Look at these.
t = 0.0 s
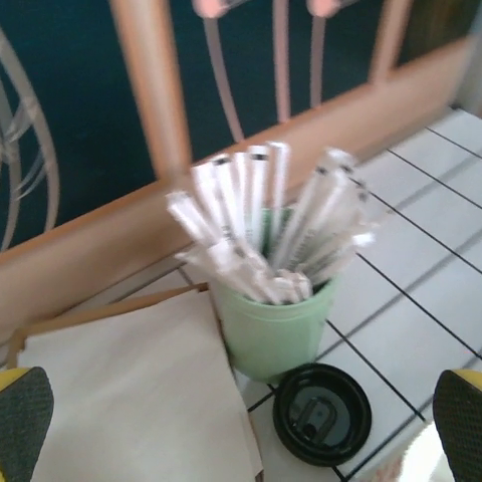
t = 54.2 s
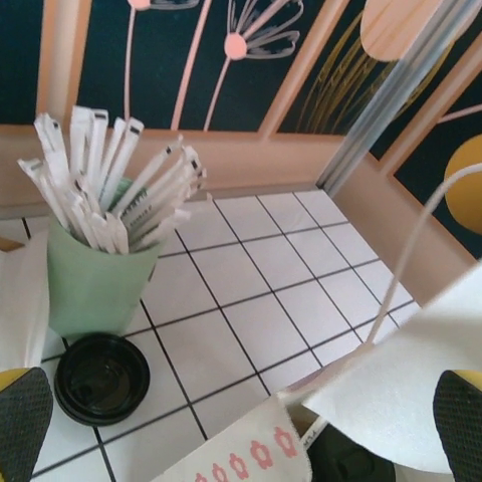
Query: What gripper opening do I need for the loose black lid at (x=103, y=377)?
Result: 3 in
